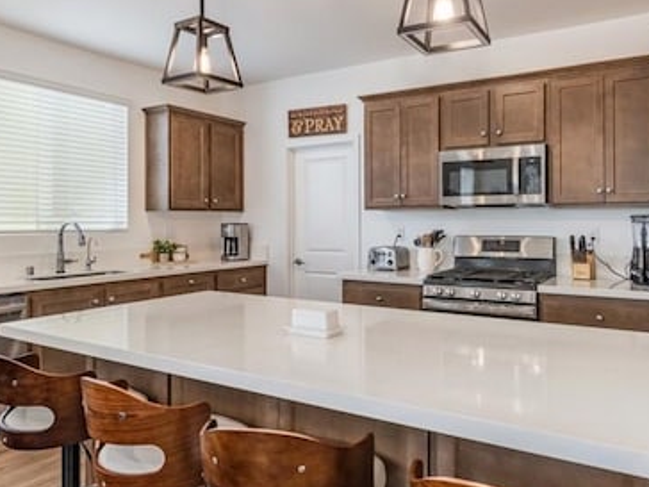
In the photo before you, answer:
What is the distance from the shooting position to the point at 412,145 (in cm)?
407

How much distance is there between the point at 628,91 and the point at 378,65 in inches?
87.1

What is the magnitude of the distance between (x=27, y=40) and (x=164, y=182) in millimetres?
1425

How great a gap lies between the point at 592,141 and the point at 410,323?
2116 mm

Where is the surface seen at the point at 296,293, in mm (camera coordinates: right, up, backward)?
(-243, -495, -5320)

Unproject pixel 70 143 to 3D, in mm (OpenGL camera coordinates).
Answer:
(-2019, 820, -4580)

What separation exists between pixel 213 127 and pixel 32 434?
12.1 feet

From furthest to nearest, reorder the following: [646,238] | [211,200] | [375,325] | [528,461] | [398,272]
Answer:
1. [211,200]
2. [398,272]
3. [646,238]
4. [375,325]
5. [528,461]

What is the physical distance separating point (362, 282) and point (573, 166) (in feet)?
5.77

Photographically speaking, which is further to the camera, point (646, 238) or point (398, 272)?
point (398, 272)

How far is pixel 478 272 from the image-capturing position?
3757 mm

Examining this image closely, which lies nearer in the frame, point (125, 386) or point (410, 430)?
point (410, 430)

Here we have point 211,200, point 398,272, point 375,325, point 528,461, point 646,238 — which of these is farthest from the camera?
point 211,200

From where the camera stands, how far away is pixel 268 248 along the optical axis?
551 cm

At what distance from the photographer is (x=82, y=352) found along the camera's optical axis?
1991 millimetres

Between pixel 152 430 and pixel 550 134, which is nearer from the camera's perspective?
pixel 152 430

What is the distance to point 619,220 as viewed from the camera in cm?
341

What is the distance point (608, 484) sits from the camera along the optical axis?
1151 mm

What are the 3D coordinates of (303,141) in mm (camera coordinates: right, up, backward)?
(-172, 1000, -5154)

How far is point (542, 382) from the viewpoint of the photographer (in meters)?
1.28

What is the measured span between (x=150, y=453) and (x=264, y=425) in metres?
0.36

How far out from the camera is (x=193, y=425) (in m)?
1.58

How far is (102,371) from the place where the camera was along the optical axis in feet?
7.91
